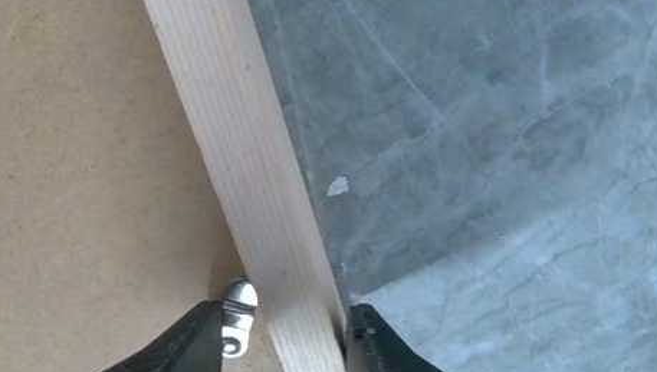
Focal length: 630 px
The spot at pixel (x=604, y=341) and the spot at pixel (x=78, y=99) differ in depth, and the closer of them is the spot at pixel (x=78, y=99).
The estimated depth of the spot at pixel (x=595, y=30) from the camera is 13.4 cm.
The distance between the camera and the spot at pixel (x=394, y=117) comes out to 14.2 cm.
